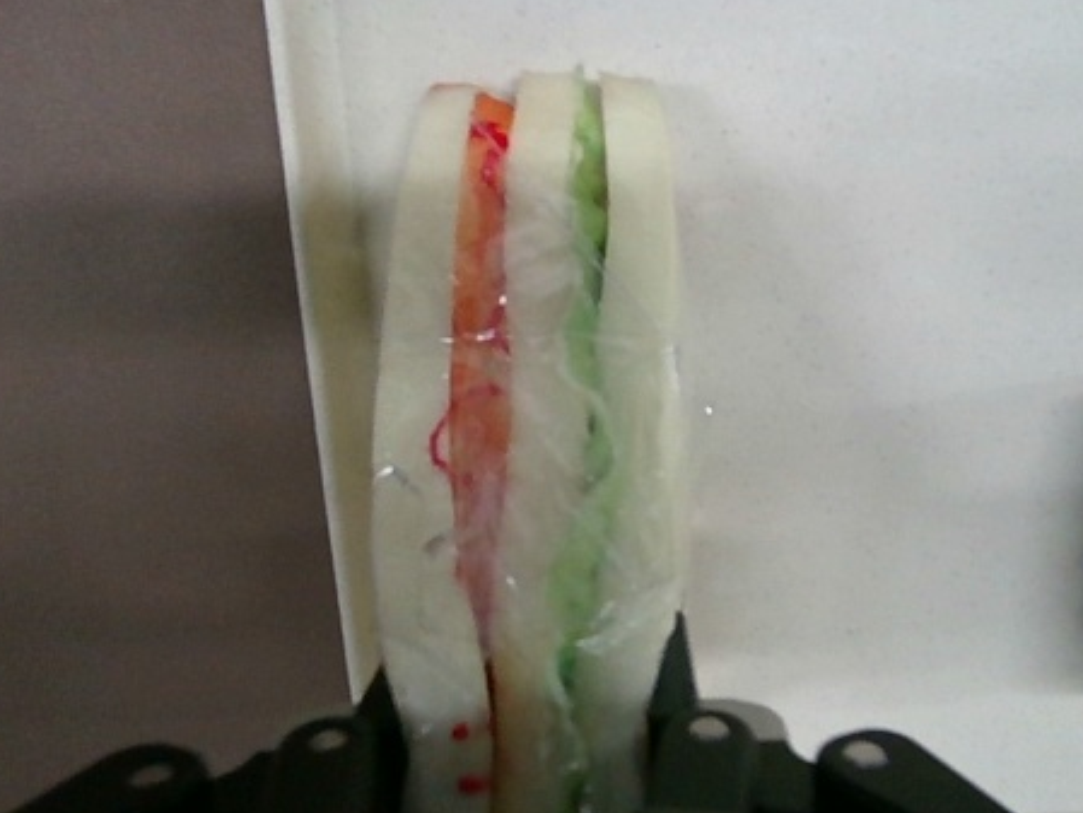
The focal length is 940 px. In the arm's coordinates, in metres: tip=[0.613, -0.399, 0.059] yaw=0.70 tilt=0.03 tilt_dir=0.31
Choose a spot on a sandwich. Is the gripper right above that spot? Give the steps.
Sandwich: pixel (524, 483)
Where the gripper would land: (598, 649)
Error right in the picture ≈ -0.008 m
Error up in the picture ≈ 0.040 m
Picture right, in the arm's axes = (cos(yaw), sin(yaw)) = (cos(0.70), sin(0.70)) = (0.765, 0.644)
Picture up, in the arm's axes = (-sin(yaw), cos(yaw)) = (-0.644, 0.765)
Move = error right · picture right + error up · picture up = -0.008 · (0.765, 0.644) + 0.040 · (-0.644, 0.765) = (-0.032, 0.025) m
New position = tip + move = (0.613, -0.399) + (-0.032, 0.025) = (0.581, -0.374) m
Distance to move = √((-0.032)² + 0.025²) = 0.041 m
Lined up (within 0.02 m)? 0.041 ≥ 0.02, so no
